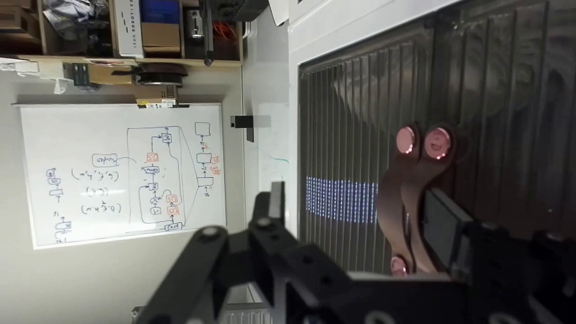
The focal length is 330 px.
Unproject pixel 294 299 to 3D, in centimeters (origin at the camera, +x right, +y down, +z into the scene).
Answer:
(0.2, 4.3, 10.4)

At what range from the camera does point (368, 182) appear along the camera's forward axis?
9.14 inches

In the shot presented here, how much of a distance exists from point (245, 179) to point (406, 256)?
8.171 ft

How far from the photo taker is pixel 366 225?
237mm

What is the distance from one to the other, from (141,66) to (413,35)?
87.01 inches

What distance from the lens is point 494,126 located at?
0.137m

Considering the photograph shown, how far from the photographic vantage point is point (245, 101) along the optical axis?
2335 millimetres

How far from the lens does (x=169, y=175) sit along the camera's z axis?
2490 mm

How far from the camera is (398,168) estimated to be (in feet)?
0.582

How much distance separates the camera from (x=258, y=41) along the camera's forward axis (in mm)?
1834

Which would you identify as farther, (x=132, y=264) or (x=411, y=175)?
(x=132, y=264)

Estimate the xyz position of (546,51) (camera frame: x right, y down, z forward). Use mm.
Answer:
(92, -39, 118)

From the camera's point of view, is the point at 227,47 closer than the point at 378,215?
No

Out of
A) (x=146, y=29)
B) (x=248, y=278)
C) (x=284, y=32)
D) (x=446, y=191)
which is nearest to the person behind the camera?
(x=248, y=278)

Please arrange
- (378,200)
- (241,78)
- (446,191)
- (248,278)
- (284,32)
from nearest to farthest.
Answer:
(248,278), (446,191), (378,200), (284,32), (241,78)

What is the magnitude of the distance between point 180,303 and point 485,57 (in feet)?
0.485

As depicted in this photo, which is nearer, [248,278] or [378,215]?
[248,278]

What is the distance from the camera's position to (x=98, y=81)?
6.689 feet

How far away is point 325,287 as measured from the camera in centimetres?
8.4

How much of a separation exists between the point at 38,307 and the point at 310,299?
9.768 feet

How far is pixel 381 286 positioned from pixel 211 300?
48mm

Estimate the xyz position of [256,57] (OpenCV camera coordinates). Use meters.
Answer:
(-0.184, -0.604, 1.914)

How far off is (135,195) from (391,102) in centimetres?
253.6
